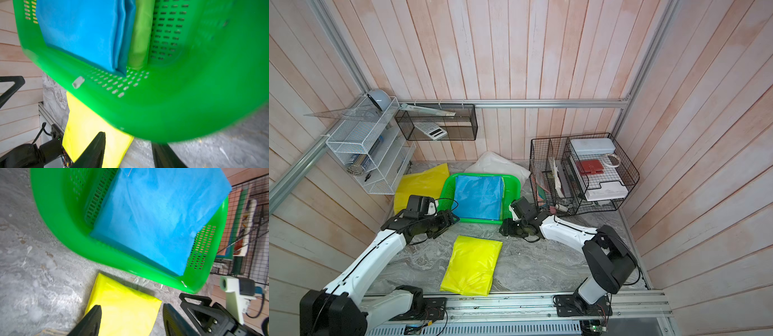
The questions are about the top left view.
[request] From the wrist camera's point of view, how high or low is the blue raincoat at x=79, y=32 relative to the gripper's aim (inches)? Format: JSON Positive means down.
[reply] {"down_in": -3.5}
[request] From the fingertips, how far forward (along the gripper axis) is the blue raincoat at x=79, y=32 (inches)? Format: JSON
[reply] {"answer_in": 2.7}
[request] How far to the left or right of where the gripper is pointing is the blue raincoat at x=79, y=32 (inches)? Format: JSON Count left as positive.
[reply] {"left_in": 2.5}
